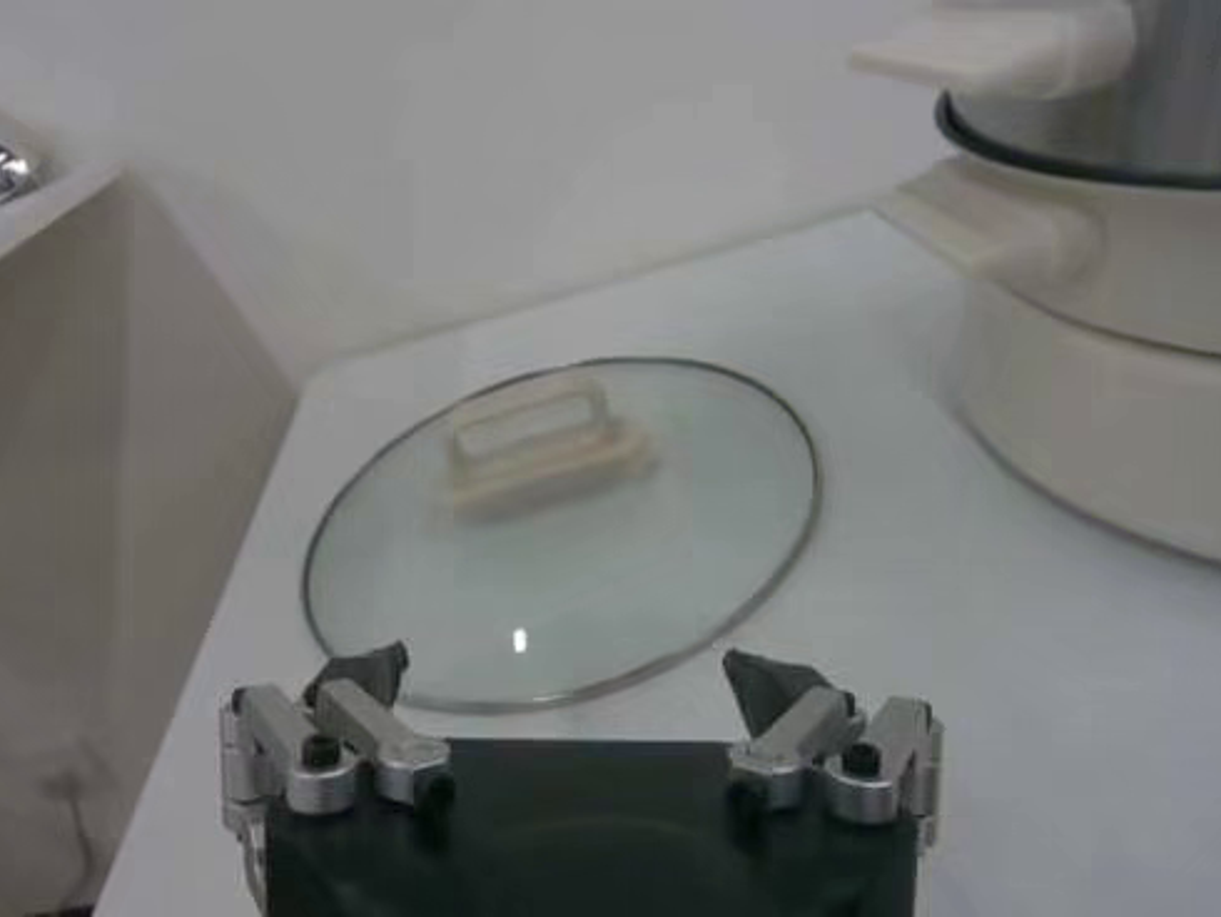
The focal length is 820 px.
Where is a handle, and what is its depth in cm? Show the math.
Pixel: (978, 53)
Edge pixels: (850, 59), (1134, 47)
Span in pixels = √((1134 - 850)² + (59 - 47)²) = 284 px
Physical span ≈ 8.6 cm
Distance = focal length · physical span / span in pixels = 820 · 8.6 / 284 = 24.8 cm
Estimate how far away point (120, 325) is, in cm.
67.0
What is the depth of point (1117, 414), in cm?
29.9
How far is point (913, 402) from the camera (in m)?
0.432
